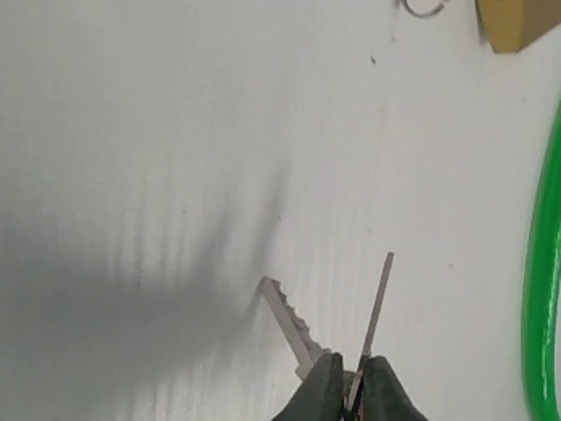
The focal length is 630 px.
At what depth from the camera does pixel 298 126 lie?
0.514 ft

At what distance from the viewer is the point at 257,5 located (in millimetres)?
144

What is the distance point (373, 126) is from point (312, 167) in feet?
0.08

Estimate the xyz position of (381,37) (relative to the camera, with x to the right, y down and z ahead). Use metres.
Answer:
(0.027, -0.046, 0.172)

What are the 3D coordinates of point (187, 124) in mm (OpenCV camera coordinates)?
(-19, -17, 136)

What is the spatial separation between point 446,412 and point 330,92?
134 millimetres

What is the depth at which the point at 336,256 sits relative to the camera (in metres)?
0.17

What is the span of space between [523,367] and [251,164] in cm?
18.4

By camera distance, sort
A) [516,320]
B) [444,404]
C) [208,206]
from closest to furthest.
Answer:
[208,206] < [444,404] < [516,320]

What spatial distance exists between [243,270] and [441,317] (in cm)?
9.4

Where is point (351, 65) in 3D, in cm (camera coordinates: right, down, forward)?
(1.9, -3.7, 16.6)

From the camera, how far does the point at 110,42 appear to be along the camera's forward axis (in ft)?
0.40

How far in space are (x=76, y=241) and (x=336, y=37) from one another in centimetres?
8.1

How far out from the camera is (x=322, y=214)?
0.17 metres

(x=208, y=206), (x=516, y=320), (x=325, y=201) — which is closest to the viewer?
(x=208, y=206)

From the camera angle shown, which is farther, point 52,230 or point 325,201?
point 325,201

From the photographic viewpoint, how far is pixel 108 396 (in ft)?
0.43

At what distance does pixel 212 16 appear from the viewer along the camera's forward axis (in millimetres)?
137

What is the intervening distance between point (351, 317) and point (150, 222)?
0.238 ft

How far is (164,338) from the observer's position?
13.9cm

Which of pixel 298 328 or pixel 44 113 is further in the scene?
pixel 298 328

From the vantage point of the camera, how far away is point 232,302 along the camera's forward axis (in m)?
0.15

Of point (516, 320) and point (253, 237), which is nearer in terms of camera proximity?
point (253, 237)
